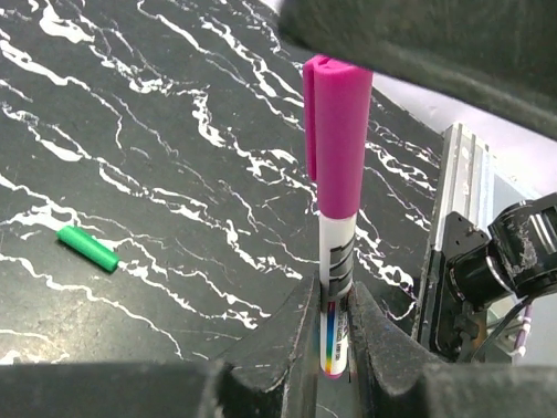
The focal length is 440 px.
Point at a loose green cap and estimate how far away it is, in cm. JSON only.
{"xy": [87, 249], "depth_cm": 28.9}
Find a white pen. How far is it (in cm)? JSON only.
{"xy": [337, 261], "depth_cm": 12.4}
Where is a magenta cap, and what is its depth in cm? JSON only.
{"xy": [338, 135], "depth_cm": 9.1}
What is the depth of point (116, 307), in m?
0.290
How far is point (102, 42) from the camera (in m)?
0.384
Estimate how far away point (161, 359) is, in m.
0.291
